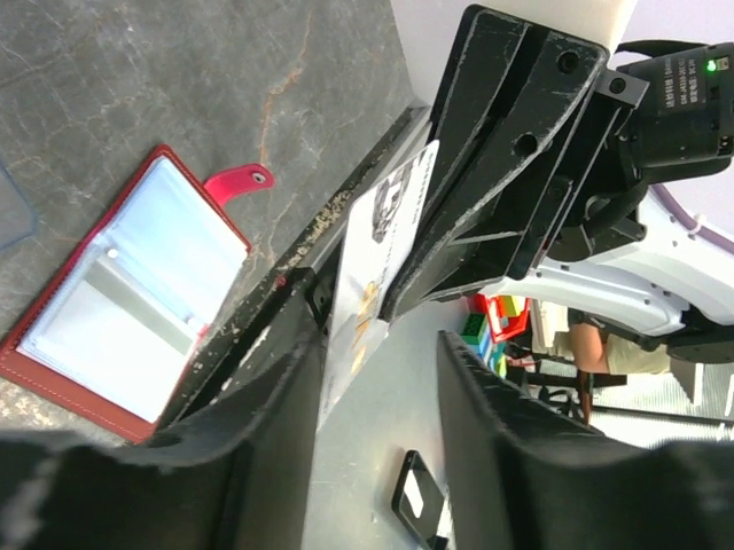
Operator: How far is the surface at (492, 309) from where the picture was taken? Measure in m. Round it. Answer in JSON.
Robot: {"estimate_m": 0.88}
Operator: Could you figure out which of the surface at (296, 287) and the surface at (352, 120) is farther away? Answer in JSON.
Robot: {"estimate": "surface at (352, 120)"}
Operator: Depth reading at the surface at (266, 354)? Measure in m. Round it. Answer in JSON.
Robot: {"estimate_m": 0.41}
